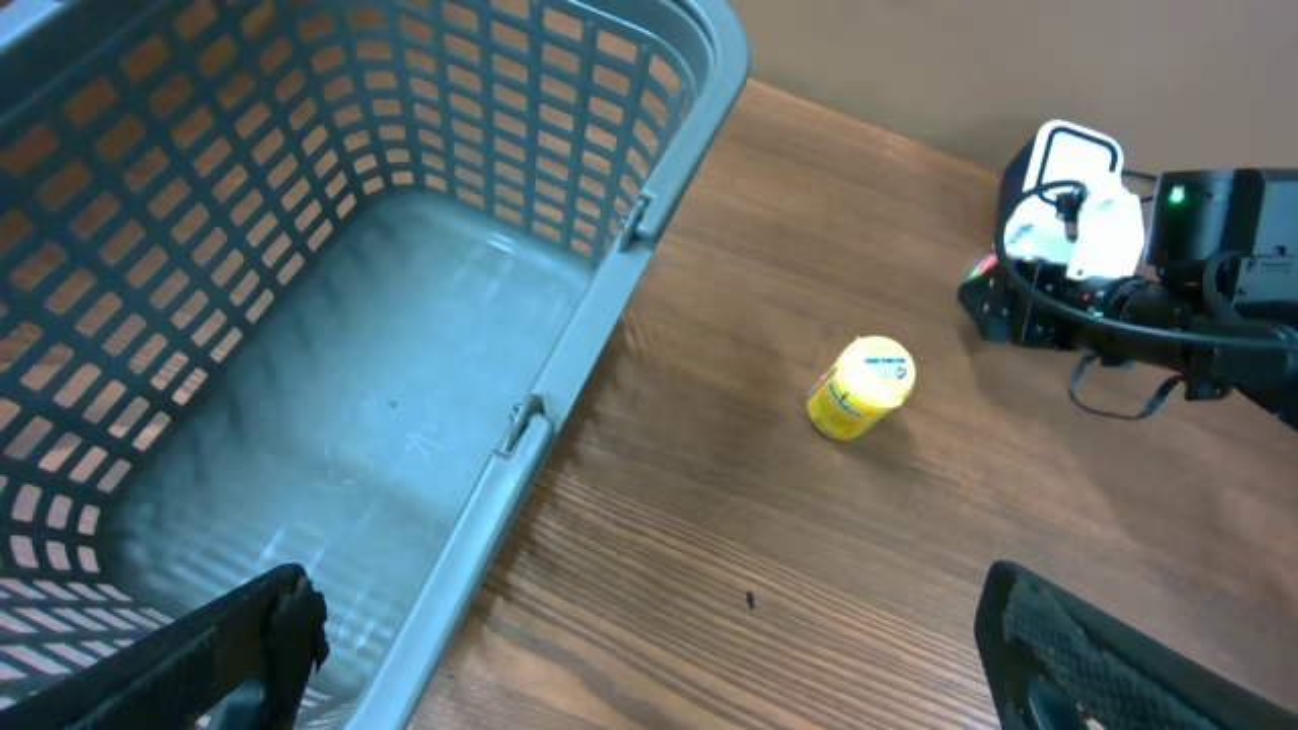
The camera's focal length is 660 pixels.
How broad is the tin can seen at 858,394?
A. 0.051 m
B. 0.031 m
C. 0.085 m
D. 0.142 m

A. 0.051 m

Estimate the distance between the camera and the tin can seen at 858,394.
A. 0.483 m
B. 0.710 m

A. 0.483 m

